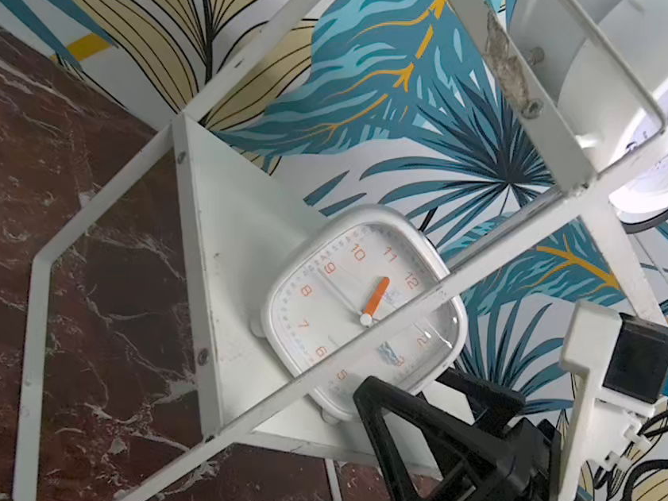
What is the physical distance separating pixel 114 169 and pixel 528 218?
18.19 inches

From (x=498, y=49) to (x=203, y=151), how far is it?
199 mm

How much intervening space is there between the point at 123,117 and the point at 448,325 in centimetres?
45.3

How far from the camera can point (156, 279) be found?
503 mm

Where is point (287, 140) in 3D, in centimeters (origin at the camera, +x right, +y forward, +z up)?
(-5.6, 73.9, 13.3)

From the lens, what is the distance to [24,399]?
348 millimetres

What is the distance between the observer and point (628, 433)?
236mm

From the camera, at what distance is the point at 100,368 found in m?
0.40

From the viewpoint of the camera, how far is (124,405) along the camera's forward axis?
15.79 inches

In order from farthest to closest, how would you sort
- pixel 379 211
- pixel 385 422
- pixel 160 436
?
pixel 160 436, pixel 385 422, pixel 379 211

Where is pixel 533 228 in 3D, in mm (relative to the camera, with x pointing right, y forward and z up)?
(67, 172, 7)

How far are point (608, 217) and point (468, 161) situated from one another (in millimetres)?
688

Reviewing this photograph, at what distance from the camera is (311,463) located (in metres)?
0.52

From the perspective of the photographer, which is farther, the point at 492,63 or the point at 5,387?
the point at 5,387

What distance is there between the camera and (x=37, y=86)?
20.80 inches

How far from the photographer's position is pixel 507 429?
28.0 centimetres

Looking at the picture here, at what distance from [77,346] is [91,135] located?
0.22 m

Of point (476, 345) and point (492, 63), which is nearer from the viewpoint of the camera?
point (492, 63)

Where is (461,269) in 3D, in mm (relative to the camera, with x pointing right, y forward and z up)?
(45, 181, -7)

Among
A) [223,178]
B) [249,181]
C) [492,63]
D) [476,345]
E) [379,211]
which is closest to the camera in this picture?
[492,63]

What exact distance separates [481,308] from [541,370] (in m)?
0.17

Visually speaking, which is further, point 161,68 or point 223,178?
point 161,68

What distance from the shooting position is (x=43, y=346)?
14.93 inches
